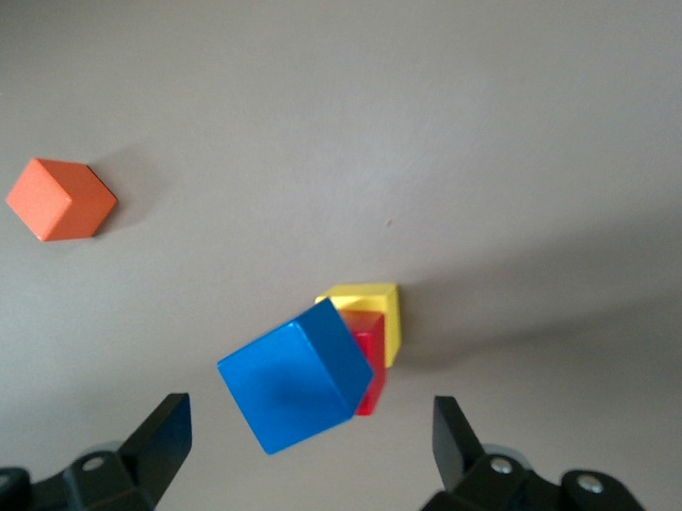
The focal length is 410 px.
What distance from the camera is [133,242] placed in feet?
1.228

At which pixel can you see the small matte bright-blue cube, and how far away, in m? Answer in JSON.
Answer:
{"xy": [295, 375], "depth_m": 0.174}

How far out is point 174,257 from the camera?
365 millimetres

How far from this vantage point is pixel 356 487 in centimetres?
34.4

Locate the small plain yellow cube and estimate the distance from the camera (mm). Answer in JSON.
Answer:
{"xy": [375, 309], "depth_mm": 264}

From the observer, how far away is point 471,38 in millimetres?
283

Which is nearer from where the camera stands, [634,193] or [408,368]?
[634,193]

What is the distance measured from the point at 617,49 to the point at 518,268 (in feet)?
0.504

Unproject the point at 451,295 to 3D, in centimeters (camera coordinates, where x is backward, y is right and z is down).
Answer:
(-30.6, 8.0, 2.8)

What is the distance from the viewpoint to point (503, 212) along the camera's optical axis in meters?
0.290

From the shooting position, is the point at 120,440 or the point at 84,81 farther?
the point at 120,440

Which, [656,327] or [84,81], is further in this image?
[84,81]

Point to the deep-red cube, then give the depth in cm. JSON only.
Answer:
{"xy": [376, 347], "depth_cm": 22.7}

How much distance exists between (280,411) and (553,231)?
21.9cm

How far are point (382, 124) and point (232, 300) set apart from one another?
0.625 feet

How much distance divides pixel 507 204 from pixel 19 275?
18.32 inches

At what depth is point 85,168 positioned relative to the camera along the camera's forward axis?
1.214 feet

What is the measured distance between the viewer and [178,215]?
1.178 ft

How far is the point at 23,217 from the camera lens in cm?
33.7

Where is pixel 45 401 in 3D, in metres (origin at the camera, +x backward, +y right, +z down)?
(-0.425, -0.311, 0.151)
